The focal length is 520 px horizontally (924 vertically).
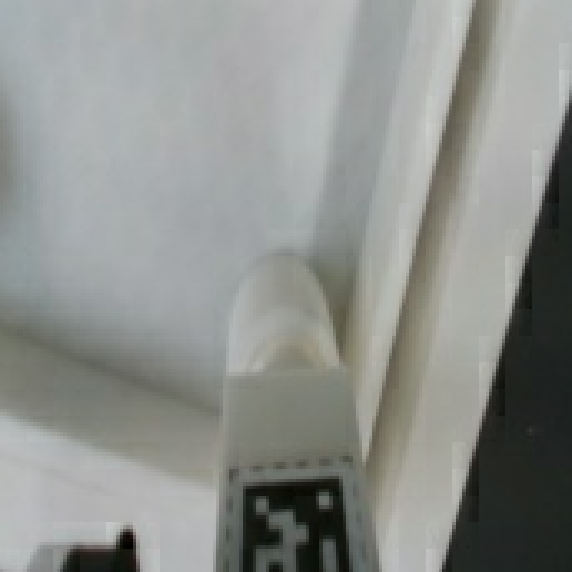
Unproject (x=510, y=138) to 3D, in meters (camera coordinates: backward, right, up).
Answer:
(-0.132, 0.058, 0.021)

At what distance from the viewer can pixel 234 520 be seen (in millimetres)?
103

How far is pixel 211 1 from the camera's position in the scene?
0.476ft

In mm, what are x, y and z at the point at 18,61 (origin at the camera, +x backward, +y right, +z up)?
(-145, -70, 33)

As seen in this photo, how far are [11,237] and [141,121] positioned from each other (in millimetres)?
41

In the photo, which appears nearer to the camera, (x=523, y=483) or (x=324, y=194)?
(x=324, y=194)

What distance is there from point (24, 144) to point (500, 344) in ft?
0.440

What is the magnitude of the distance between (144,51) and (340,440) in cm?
8.1

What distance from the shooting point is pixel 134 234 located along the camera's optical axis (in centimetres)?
15.6

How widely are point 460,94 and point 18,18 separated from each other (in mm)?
115

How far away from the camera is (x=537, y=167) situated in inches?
5.27

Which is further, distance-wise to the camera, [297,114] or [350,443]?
[297,114]

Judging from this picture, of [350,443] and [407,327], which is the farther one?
[407,327]

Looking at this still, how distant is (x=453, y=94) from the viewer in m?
0.135

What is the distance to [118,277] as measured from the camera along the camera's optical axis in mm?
158

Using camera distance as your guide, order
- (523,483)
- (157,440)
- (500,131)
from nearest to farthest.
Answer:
1. (500,131)
2. (157,440)
3. (523,483)

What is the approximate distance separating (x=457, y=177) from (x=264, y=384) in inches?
2.28

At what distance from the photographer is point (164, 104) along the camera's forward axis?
0.150 m

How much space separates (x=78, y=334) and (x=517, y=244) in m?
0.126

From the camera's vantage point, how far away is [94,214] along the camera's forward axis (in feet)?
0.506

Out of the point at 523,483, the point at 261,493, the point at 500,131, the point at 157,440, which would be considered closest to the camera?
the point at 261,493

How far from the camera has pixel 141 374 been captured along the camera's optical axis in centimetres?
16.4

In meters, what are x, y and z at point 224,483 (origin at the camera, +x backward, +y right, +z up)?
(-0.108, -0.012, -0.023)
